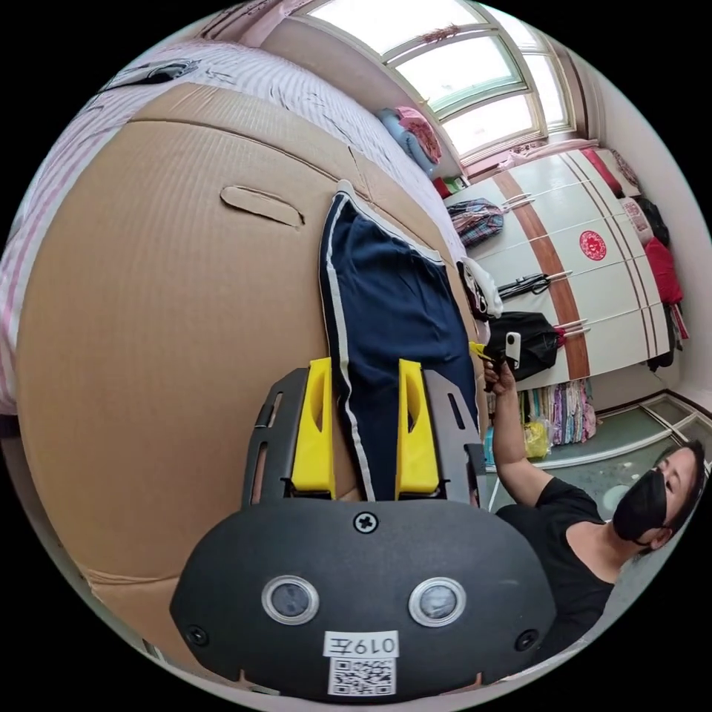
(1) what depth is point (x=337, y=190) at
(Unit: inches) Leave out the unit.
Solution: 14.1
(2) between point (x=249, y=372) and point (x=190, y=370) which is further from camera
Solution: point (x=249, y=372)
(3) Let me know the depth of point (x=457, y=510). (Unit: inches) Leave out the unit.
Solution: 1.9
(4) what is distance of point (x=483, y=234) to the camera
(Unit: inches) Leave out the unit.
Solution: 85.6
(5) Which has the lower depth value, point (x=197, y=278) or point (x=400, y=194)?
Solution: point (x=197, y=278)
